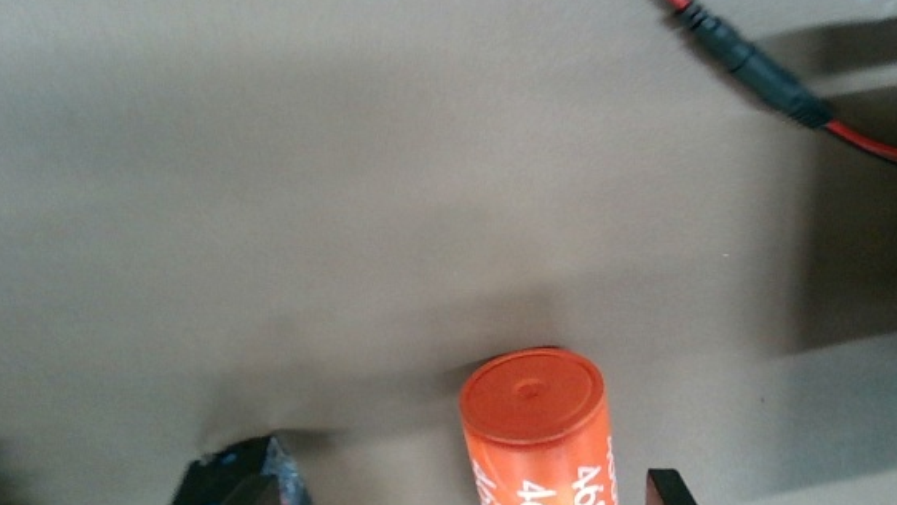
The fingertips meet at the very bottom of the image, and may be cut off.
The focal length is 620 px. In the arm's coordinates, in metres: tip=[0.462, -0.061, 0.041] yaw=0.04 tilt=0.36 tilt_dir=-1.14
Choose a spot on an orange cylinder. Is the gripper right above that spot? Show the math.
Orange cylinder: at (535, 405)
Spot straight below the gripper: (458, 417)
Gap right in the picture ≈ 0.023 m
Gap up in the picture ≈ 0.004 m
Picture right, in the arm's axes = (cos(yaw), sin(yaw)) = (cos(0.04), sin(0.04)) = (0.999, 0.040)
Picture up, in the arm's axes = (-sin(yaw), cos(yaw)) = (-0.040, 0.999)
Move = gap right · picture right + gap up · picture up = 0.023 · (0.999, 0.040) + 0.004 · (-0.040, 0.999) = (0.023, 0.005) m
Goal = tip + move = (0.462, -0.061) + (0.023, 0.005) = (0.485, -0.056) m
Length of the move = √(0.023² + 0.005²) = 0.024 m
Lined up (within 0.02 m)? 0.024 ≥ 0.02, so no
